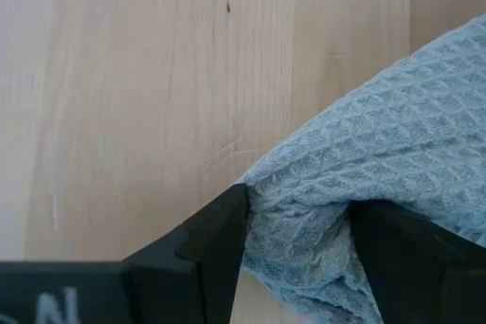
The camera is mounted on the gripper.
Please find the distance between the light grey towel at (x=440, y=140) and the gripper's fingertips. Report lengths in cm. 5 centimetres
